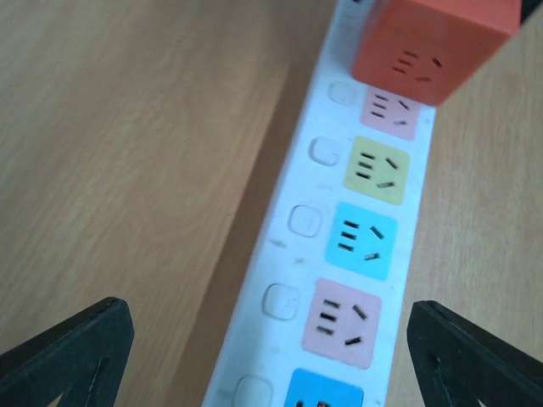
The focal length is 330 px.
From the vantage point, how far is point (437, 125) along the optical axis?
0.772ft

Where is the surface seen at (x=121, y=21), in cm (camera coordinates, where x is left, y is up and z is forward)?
(10.2, 12.5, 22.9)

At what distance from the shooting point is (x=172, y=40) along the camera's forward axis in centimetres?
23.0

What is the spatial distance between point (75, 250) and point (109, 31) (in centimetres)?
15.0

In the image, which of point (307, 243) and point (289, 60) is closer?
point (307, 243)

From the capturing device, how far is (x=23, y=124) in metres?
0.20

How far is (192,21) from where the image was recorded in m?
0.24

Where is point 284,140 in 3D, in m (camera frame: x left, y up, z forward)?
(-0.010, 0.039, 0.216)

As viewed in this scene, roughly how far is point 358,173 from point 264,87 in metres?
0.09

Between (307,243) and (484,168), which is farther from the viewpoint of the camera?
(484,168)

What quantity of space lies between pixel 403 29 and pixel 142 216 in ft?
0.55

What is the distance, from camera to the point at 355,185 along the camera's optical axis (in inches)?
7.03

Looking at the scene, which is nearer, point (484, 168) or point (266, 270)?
point (266, 270)

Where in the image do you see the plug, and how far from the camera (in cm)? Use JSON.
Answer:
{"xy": [437, 43], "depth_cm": 16.2}

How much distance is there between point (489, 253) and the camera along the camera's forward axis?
8.28 inches

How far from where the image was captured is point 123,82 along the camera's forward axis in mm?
214

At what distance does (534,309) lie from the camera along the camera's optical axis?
0.664 feet

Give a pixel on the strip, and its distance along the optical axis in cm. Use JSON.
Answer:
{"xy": [339, 255], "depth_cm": 16.6}

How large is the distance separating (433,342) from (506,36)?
0.14 meters
